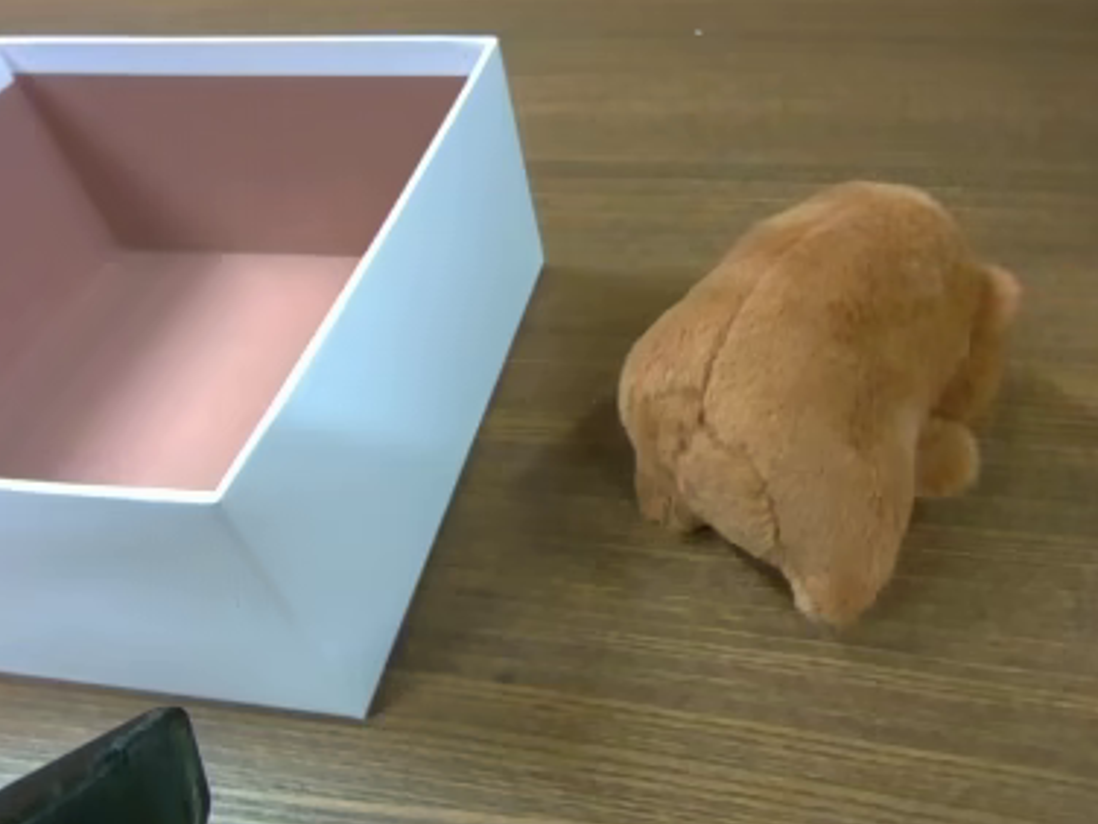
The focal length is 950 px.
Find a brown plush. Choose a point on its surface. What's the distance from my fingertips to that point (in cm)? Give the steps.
Where the fingertips would meet: at (678, 759), depth ≈ 9.5 cm
Brown plush: at (822, 416), depth ≈ 22.0 cm
Ahead = object depth - fingertip depth = 22.0 - 9.5 = 12.5 cm
Right of the fingertips ≈ 3.3 cm
Down from the fingertips ≈ -3.4 cm
Straight-line distance = √(ahead² + right² + down²) = √(12.5² + 3.3² + (-3.4)²) = 13.4 cm
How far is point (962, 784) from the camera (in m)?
0.226
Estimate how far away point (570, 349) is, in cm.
34.0
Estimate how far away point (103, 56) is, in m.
0.328
